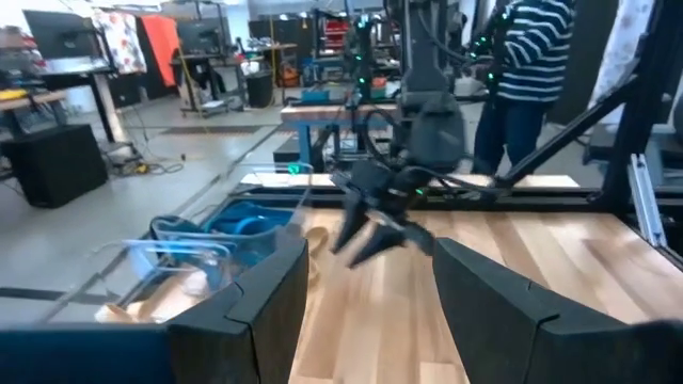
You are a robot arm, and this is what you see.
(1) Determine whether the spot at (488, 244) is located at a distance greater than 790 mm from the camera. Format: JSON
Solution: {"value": false}
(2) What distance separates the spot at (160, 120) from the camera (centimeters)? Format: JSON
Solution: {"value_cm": 538.1}
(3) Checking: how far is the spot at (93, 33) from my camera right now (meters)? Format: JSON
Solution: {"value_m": 3.848}
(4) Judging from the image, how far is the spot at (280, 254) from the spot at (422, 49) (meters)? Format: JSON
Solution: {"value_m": 0.430}
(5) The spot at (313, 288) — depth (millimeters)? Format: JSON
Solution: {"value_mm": 477}
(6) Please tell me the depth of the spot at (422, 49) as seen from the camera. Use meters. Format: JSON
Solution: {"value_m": 0.449}
